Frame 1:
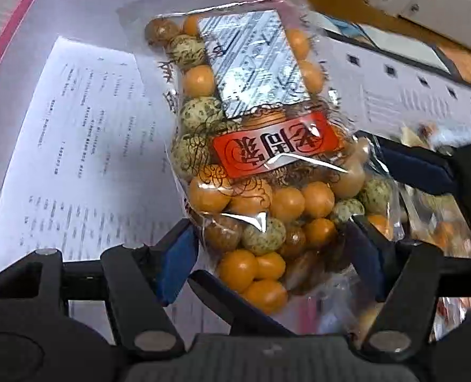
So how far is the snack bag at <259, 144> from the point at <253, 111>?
Approximately 1.3 cm
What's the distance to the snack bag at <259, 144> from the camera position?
Approximately 15.2 cm
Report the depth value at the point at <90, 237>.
Approximately 28.6 cm
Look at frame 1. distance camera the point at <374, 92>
Approximately 44.2 cm
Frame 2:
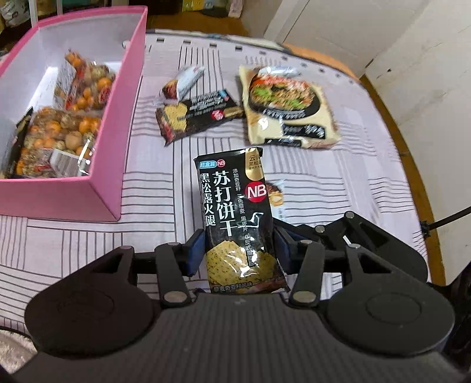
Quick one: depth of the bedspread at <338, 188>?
Approximately 32.8 cm
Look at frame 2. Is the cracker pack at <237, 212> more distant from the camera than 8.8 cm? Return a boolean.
True
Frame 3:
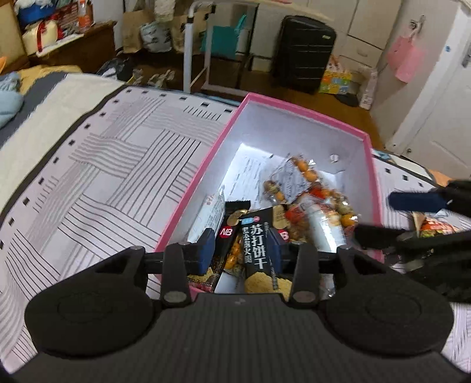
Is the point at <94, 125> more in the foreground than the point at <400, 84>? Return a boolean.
True
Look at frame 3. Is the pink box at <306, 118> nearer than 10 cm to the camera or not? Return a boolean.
False
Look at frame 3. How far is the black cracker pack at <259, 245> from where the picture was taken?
Approximately 23.1 cm
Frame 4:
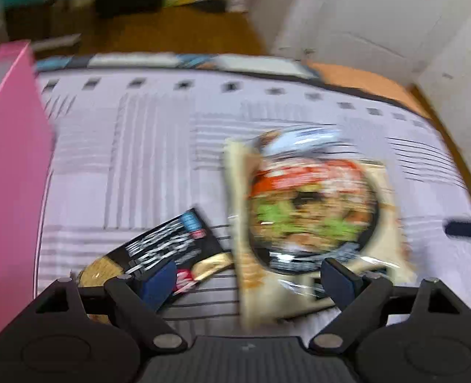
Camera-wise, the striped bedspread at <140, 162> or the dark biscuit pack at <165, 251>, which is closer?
The dark biscuit pack
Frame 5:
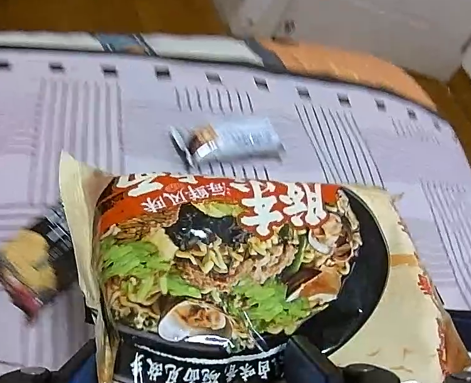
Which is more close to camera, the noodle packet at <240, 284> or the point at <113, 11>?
The noodle packet at <240, 284>
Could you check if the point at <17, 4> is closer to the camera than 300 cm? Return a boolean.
True
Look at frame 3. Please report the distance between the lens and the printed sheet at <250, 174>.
Approximately 36.5 cm
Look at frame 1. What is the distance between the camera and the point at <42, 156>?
Approximately 29.4 cm
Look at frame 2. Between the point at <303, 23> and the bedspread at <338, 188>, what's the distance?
Approximately 126.2 cm
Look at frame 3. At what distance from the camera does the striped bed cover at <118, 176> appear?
Approximately 31.7 cm
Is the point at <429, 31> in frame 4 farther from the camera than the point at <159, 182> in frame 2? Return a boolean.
True
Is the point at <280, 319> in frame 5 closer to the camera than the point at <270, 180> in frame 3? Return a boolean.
True
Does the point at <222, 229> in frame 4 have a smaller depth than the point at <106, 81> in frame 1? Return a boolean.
True
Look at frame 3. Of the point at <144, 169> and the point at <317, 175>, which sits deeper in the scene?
The point at <144, 169>
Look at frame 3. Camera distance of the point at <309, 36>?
Approximately 110.7 cm
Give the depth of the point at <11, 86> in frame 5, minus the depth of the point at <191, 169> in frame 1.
25.4 cm
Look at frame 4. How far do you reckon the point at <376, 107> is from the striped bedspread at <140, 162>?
Approximately 34.7 cm
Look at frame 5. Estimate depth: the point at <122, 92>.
Approximately 44.5 cm
